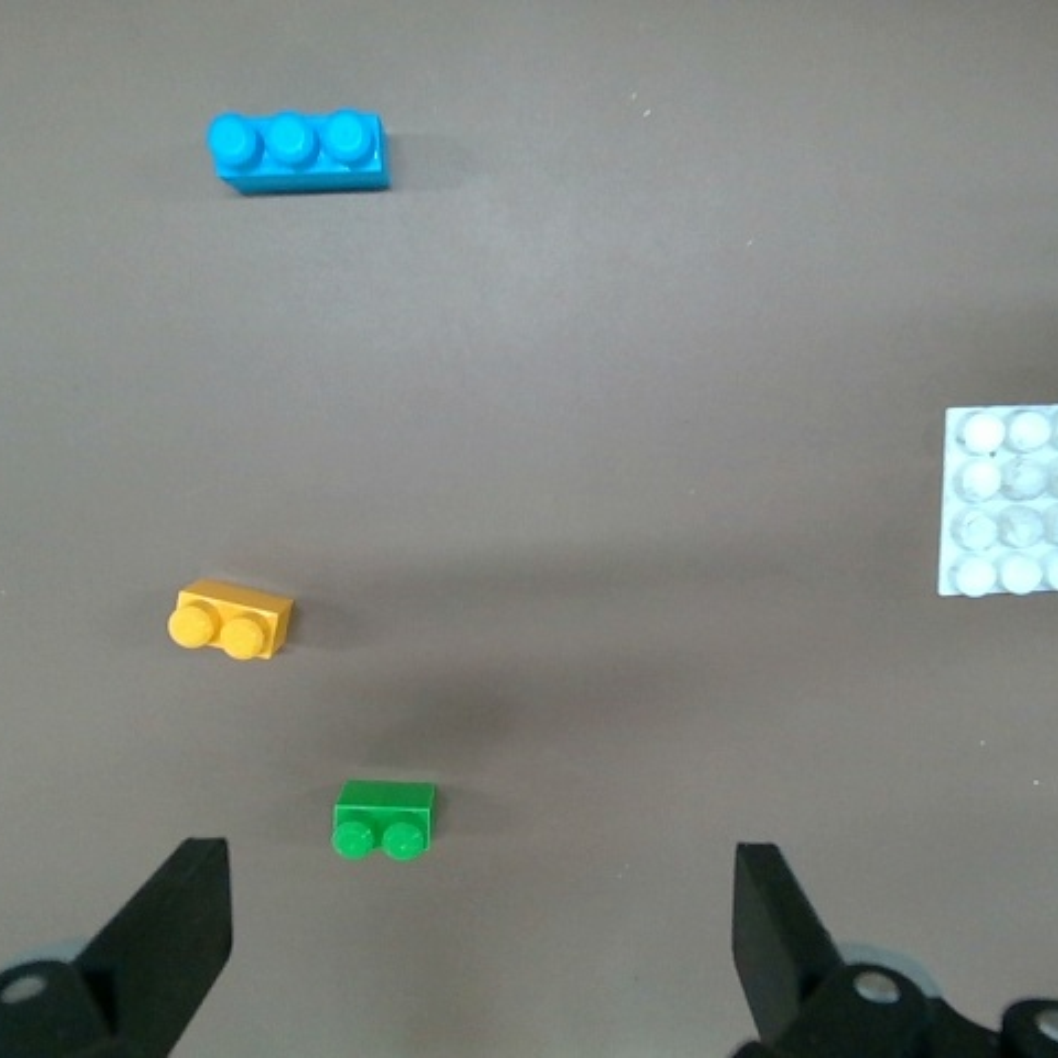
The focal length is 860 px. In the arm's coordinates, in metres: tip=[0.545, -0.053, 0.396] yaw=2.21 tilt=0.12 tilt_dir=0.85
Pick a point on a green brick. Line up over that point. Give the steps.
Green brick: at (389, 816)
Where the gripper would land: (508, 507)
Gap right in the picture ≈ -0.082 m
Gap up in the picture ≈ -0.194 m
Picture right, in the arm's axes = (cos(yaw), sin(yaw)) = (cos(2.21), sin(2.21)) = (-0.597, 0.803)
Picture up, in the arm's axes = (-sin(yaw), cos(yaw)) = (-0.803, -0.597)
Move = gap right × picture right + gap up × picture up = -0.082 × (-0.597, 0.803) + (-0.194) × (-0.803, -0.597) = (0.205, 0.050) m
New position = tip + move = (0.545, -0.053) + (0.205, 0.050) = (0.750, -0.003) m
Length of the move = √(0.205² + 0.050²) = 0.211 m
Lined up before the move (within 0.02 m)? 0.211 ≥ 0.02, so no
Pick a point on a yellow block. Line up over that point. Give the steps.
Yellow block: at (221, 616)
Where the gripper would land: (508, 507)
Gap right in the picture ≈ -0.178 m
Gap up in the picture ≈ -0.057 m
Picture right, in the arm's axes = (cos(yaw), sin(yaw)) = (cos(2.21), sin(2.21)) = (-0.597, 0.803)
Picture up, in the arm's axes = (-sin(yaw), cos(yaw)) = (-0.803, -0.597)
Move = gap right × picture right + gap up × picture up = -0.178 × (-0.597, 0.803) + (-0.057) × (-0.803, -0.597) = (0.152, -0.109) m
New position = tip + move = (0.545, -0.053) + (0.152, -0.109) = (0.697, -0.162) m
Length of the move = √(0.152² + (-0.109)²) = 0.187 m
Lined up before the move (within 0.02 m)? 0.187 ≥ 0.02, so no
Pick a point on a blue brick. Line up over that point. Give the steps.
Blue brick: at (292, 153)
Where the gripper would land: (508, 507)
Gap right in the picture ≈ -0.115 m
Gap up in the picture ≈ 0.211 m
Picture right, in the arm's axes = (cos(yaw), sin(yaw)) = (cos(2.21), sin(2.21)) = (-0.597, 0.803)
Picture up, in the arm's axes = (-sin(yaw), cos(yaw)) = (-0.803, -0.597)
Move = gap right × picture right + gap up × picture up = -0.115 × (-0.597, 0.803) + 0.211 × (-0.803, -0.597) = (-0.101, -0.218) m
New position = tip + move = (0.545, -0.053) + (-0.101, -0.218) = (0.444, -0.271) m
Length of the move = √((-0.101)² + (-0.218)²) = 0.240 m
Lined up before the move (within 0.02 m)? 0.240 ≥ 0.02, so no
